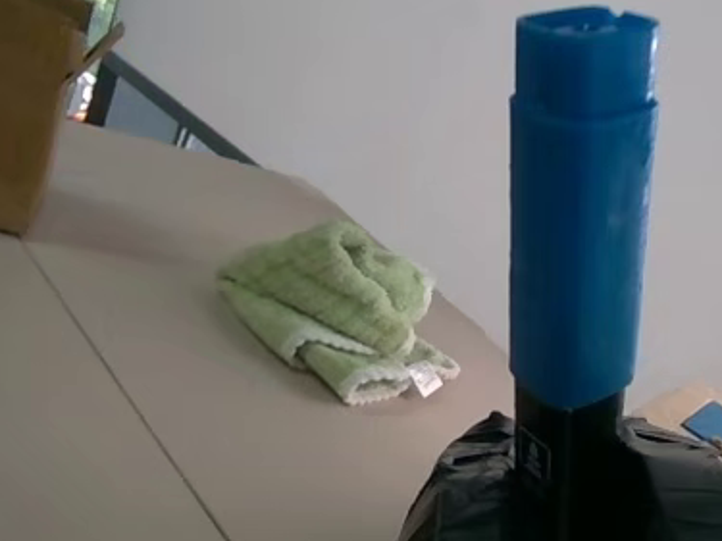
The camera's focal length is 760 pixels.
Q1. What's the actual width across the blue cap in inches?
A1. 0.5 inches

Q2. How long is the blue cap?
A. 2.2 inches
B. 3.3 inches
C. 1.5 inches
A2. C. 1.5 inches

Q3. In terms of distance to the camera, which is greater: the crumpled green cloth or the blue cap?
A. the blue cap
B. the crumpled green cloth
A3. B. the crumpled green cloth

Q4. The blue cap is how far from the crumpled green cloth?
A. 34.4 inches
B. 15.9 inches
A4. B. 15.9 inches

